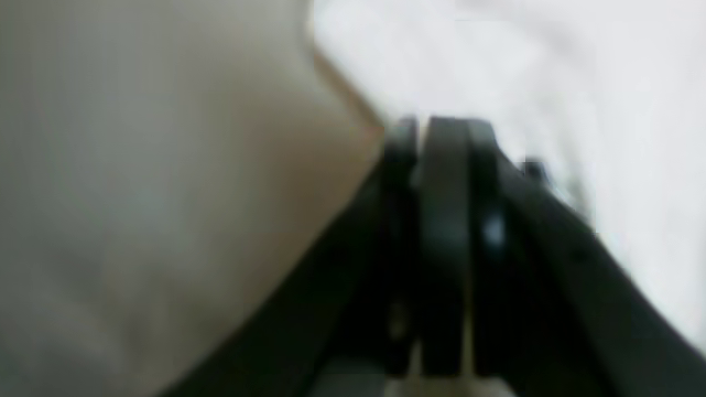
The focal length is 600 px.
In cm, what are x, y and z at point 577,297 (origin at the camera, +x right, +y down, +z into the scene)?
(2.8, 1.2, 7.1)

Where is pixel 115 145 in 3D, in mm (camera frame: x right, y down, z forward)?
(-94, -22, 266)

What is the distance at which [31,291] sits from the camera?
0.300 metres

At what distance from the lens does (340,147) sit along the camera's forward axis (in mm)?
219

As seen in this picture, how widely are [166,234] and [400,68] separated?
0.397 ft

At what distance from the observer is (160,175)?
25.7 cm

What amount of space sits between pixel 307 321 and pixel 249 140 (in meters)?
0.170

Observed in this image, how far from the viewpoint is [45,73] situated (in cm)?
27.9

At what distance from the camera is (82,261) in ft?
0.929

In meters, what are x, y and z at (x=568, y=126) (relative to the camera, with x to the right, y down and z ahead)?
(0.066, -0.022, 0.175)

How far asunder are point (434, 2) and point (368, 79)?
3.4 centimetres

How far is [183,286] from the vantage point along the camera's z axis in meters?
0.259

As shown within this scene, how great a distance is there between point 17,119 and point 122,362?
0.115 metres

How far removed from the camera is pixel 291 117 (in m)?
0.228

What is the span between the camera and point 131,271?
271 millimetres

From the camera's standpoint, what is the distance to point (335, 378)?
0.072 m

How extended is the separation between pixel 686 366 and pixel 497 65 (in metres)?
0.140

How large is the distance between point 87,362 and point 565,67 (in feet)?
0.786
